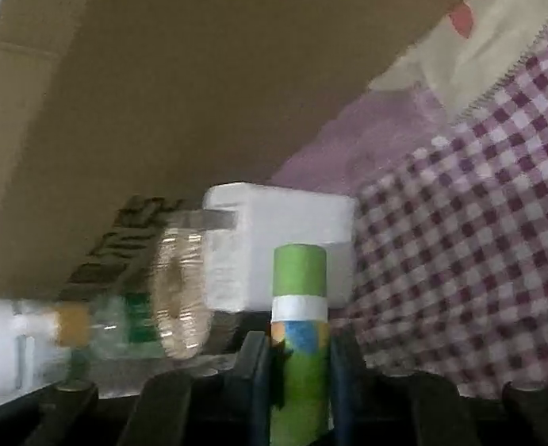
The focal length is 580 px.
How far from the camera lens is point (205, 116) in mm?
206

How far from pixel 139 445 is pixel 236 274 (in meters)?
0.118

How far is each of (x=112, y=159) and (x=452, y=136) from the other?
121mm

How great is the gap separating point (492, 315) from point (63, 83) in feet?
0.475

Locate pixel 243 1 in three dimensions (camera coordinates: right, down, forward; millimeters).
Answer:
(-9, -62, 159)

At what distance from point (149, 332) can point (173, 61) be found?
138 mm

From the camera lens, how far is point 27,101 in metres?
0.396

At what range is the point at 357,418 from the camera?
0.092m

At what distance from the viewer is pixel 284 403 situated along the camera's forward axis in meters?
0.129

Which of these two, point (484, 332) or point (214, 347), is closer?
point (484, 332)

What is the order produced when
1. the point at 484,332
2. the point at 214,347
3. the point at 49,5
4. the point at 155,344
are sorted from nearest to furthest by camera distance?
1. the point at 484,332
2. the point at 214,347
3. the point at 155,344
4. the point at 49,5

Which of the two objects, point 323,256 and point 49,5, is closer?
point 323,256

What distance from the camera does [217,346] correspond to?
22.2 cm

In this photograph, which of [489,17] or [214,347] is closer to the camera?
[489,17]

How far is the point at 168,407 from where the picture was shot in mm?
84

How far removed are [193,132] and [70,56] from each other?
0.200 ft

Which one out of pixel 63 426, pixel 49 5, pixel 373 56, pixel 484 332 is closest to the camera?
pixel 63 426

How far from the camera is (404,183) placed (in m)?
0.194

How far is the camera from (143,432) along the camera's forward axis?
7.7 cm

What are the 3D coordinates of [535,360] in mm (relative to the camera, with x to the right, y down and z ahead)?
(71, 38, 148)

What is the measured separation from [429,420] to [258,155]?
170mm

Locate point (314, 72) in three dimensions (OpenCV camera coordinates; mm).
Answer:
(13, -51, 196)

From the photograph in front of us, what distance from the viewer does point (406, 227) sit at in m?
0.192
